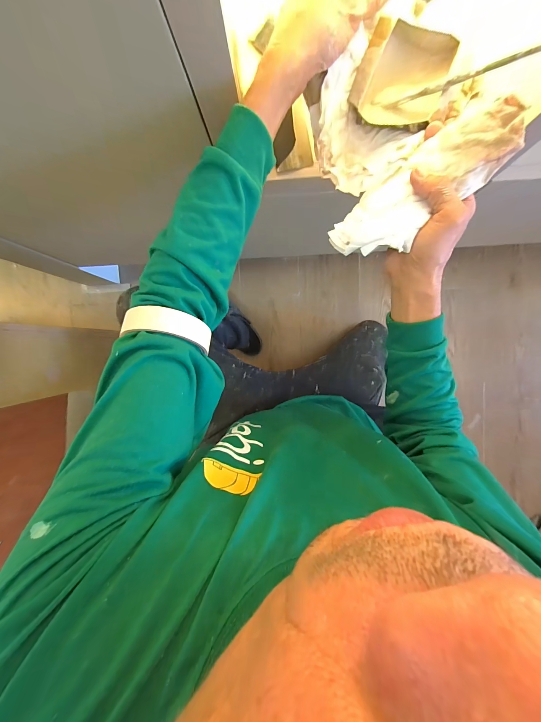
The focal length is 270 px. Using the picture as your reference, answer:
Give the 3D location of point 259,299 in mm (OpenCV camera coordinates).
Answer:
(-38, -209, 927)

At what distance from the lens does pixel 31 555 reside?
0.158 metres

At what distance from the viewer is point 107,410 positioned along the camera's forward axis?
0.720 feet

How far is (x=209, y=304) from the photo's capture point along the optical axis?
0.293 meters

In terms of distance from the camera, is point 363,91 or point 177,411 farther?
point 363,91

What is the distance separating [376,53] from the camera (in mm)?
266

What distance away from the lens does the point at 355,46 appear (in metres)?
0.268

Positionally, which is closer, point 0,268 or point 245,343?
point 245,343

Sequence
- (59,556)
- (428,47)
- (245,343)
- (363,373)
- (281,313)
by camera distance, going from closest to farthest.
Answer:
(59,556)
(428,47)
(363,373)
(245,343)
(281,313)

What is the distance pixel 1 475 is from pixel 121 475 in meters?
0.441

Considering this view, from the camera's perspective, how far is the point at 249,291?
36.39 inches

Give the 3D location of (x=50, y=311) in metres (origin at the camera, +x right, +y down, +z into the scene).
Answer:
(-0.781, -0.177, 0.969)

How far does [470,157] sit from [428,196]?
0.044 m

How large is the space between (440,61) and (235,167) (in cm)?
24.4

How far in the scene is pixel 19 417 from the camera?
45.6 cm

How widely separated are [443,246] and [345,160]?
0.506 feet

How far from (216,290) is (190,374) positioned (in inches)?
3.83

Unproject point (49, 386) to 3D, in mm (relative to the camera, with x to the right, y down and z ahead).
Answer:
(-401, 45, 495)

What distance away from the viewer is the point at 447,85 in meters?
0.261

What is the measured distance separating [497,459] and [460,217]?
1002mm

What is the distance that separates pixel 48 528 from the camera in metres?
0.168

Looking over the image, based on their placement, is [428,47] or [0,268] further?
[0,268]

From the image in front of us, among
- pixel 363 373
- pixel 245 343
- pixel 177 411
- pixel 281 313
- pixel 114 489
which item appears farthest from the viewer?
pixel 281 313
